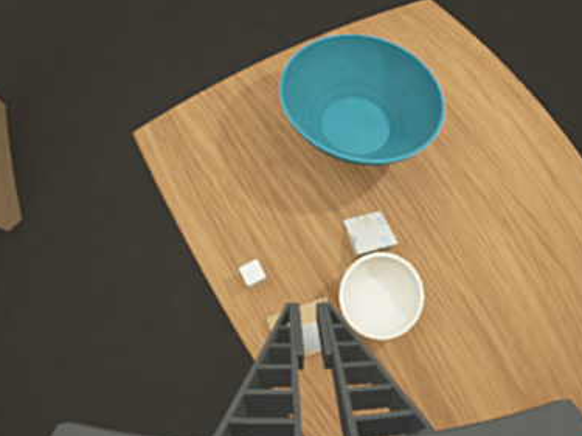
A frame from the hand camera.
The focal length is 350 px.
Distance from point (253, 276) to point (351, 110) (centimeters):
25.3
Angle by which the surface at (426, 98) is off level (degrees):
63
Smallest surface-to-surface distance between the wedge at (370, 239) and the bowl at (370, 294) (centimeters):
0.8
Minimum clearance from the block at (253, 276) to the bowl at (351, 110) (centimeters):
13.3
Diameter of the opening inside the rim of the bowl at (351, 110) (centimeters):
18.4
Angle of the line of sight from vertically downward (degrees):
19
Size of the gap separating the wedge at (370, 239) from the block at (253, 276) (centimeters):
10.1
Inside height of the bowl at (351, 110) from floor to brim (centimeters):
7.4
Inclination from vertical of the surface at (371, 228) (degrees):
63
